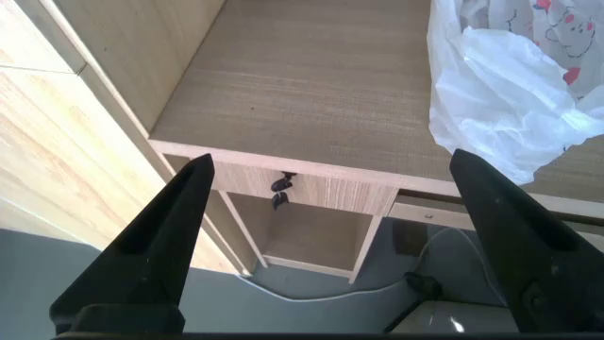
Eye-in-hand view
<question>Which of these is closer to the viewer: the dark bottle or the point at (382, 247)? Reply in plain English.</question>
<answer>There isn't a dark bottle in this view.</answer>
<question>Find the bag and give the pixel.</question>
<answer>(511, 85)</answer>
